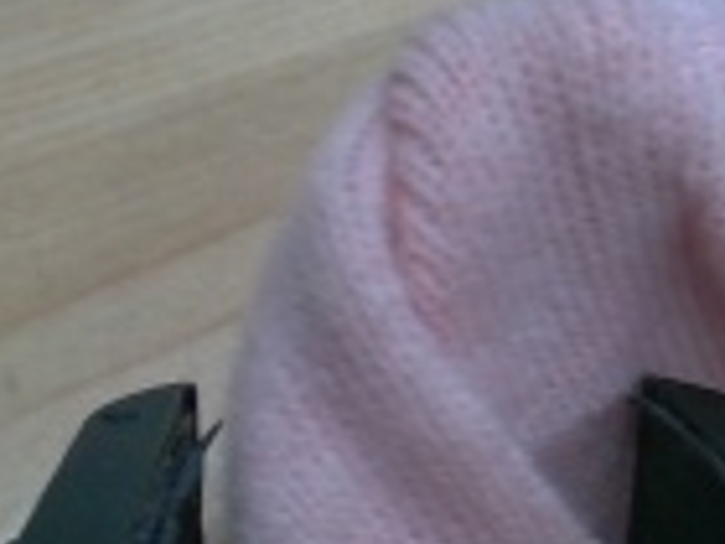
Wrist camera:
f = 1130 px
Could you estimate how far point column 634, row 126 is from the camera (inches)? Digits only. 4.0
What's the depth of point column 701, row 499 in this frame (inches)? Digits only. 3.4
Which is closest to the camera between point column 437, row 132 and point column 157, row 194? point column 437, row 132
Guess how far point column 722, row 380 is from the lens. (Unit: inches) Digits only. 4.3
